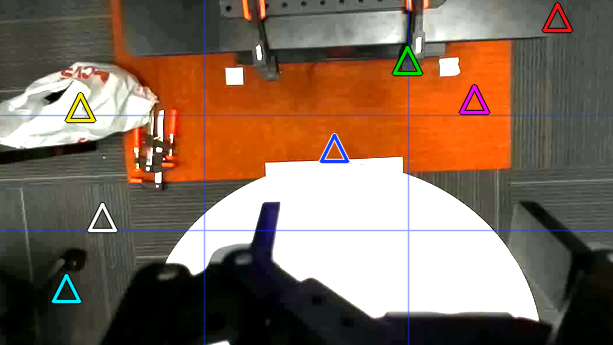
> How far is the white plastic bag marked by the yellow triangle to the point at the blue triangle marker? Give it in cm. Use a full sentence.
Measured in 3D, the distance from the white plastic bag marked by the yellow triangle to the point at the blue triangle marker is 72cm.
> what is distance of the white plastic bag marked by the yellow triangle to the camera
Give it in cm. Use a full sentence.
Looking through the camera, the white plastic bag marked by the yellow triangle is about 113cm away.
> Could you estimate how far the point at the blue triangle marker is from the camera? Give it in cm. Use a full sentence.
From the lens, the point at the blue triangle marker is about 133cm away.
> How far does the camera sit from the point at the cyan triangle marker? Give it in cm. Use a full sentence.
Seen from the camera, the point at the cyan triangle marker lies at a depth of 146cm.
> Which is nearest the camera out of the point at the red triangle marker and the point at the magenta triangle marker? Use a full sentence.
The point at the red triangle marker and the point at the magenta triangle marker differ in depth, and the closer of them is the point at the red triangle marker.
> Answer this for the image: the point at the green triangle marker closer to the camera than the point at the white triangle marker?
Yep
